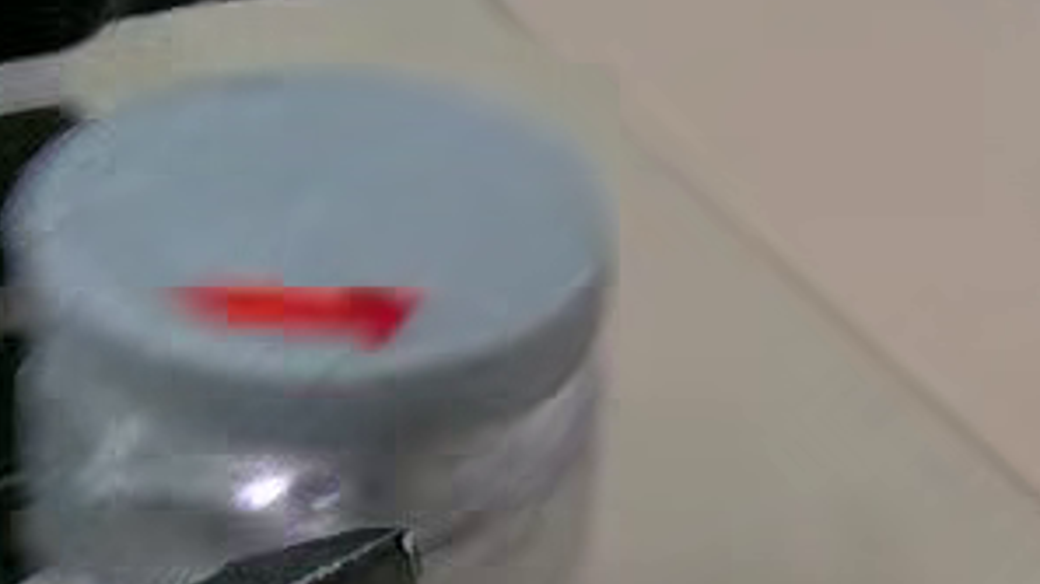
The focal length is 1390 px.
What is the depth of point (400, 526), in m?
0.116
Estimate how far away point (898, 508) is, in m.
0.364
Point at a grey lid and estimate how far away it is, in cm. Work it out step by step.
Pixel: (316, 176)
Edges: (15, 273), (612, 235)
Size in the image = sqrt((612 - 15)^2 + (273 - 235)^2) = 598 px
Real size: about 5.0 cm
Distance from the camera = focal length * real size / size in the image = 1390 * 5.0 / 598 = 11.6 cm
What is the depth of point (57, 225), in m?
0.117
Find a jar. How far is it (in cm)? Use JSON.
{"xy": [316, 295], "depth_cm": 11.2}
